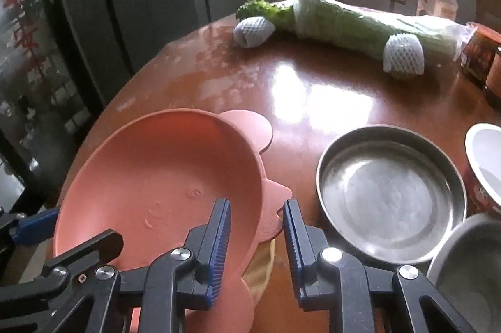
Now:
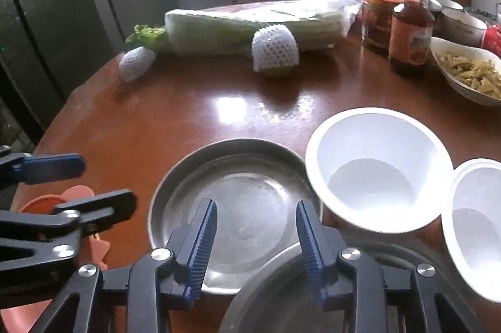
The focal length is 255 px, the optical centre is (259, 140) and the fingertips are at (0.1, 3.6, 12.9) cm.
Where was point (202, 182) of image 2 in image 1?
[355, 159]
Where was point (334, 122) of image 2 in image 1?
[476, 131]
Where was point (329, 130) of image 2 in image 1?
[474, 137]
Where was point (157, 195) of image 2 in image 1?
[323, 157]
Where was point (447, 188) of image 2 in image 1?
out of view
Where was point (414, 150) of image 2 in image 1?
out of view
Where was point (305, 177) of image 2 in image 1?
[448, 174]
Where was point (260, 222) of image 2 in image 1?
[411, 206]
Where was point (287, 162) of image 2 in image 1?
[430, 158]
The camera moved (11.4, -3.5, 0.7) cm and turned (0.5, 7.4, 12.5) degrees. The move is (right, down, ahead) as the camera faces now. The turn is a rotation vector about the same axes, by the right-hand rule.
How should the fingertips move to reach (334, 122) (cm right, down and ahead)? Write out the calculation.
Same point in image 1: (476, 131)
Lens distortion: too large to triangulate
Depth by eye ≈ 18.7 cm
Right of the camera ≈ 5.7 cm
Down from the camera ≈ -1.4 cm
Offset = (right, down, depth) - fingertips = (5.7, -1.4, 18.7) - (0.1, 3.6, 12.9) = (5.6, -5.0, 5.8) cm
If I closed now, would that point be between the fingertips? no
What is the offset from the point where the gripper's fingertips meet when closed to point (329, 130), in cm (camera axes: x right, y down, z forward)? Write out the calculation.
Same point in image 1: (474, 137)
Lens distortion: too large to triangulate
Depth by eye ≈ 18.5 cm
Right of the camera ≈ 5.3 cm
Down from the camera ≈ -0.8 cm
Offset = (right, down, depth) - fingertips = (5.3, -0.8, 18.5) - (0.1, 3.6, 12.9) = (5.2, -4.4, 5.6) cm
If I closed now, would that point be between the fingertips? no
